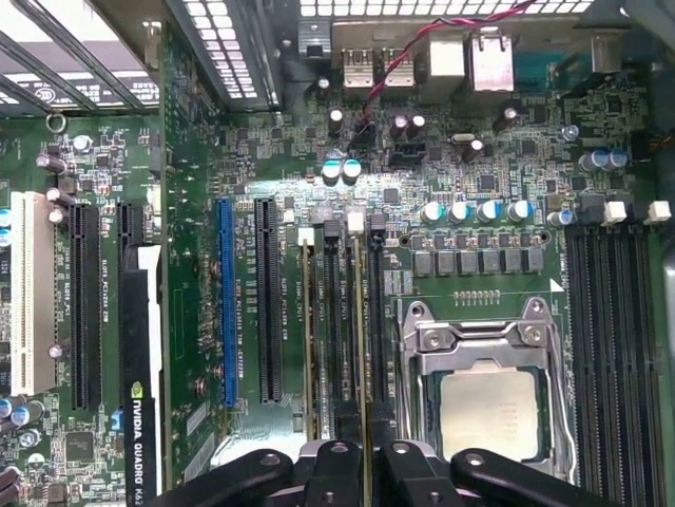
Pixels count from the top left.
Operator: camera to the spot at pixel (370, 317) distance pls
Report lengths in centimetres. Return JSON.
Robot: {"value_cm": 18.6}
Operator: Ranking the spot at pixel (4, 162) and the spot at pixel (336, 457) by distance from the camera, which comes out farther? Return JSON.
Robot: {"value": "spot at pixel (4, 162)"}
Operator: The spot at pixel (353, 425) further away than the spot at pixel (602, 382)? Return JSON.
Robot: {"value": false}
